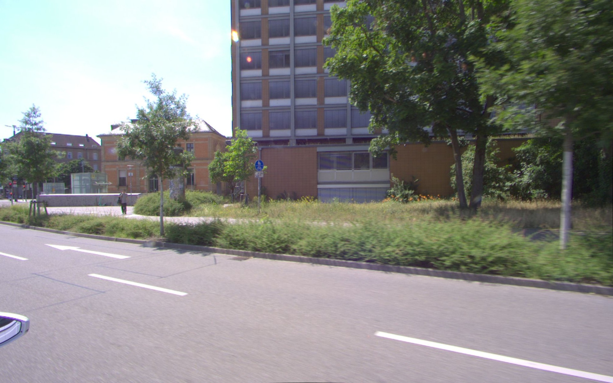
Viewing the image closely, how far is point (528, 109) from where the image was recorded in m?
6.24

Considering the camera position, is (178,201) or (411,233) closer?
(411,233)

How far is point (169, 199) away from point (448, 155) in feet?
67.1

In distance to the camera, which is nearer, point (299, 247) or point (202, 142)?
point (299, 247)

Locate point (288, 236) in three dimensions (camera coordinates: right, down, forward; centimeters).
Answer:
(-47, 96, 814)

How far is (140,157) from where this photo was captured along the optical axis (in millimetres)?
11215

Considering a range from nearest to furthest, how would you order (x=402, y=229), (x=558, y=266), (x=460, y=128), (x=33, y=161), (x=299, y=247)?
1. (x=558, y=266)
2. (x=402, y=229)
3. (x=299, y=247)
4. (x=460, y=128)
5. (x=33, y=161)

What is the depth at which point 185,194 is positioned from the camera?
2079 centimetres

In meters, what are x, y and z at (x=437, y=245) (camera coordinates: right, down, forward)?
(2.62, 0.92, 6.28)

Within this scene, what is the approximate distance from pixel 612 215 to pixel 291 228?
1154 centimetres

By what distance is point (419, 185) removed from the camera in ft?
80.2

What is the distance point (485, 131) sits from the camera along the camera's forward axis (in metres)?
12.8

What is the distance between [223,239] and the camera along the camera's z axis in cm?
893

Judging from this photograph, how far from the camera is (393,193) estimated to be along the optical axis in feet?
77.1

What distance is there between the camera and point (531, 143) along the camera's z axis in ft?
71.1

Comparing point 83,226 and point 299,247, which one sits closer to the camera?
point 299,247

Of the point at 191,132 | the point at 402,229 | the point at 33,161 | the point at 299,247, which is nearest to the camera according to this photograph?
the point at 402,229

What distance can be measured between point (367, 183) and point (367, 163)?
3.40 m

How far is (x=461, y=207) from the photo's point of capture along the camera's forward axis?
14794 mm

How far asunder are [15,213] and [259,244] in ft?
61.4

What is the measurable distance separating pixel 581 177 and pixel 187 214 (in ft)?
81.3

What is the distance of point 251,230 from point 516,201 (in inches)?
715

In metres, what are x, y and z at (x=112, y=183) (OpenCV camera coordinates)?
(-33.64, -2.40, 54.19)
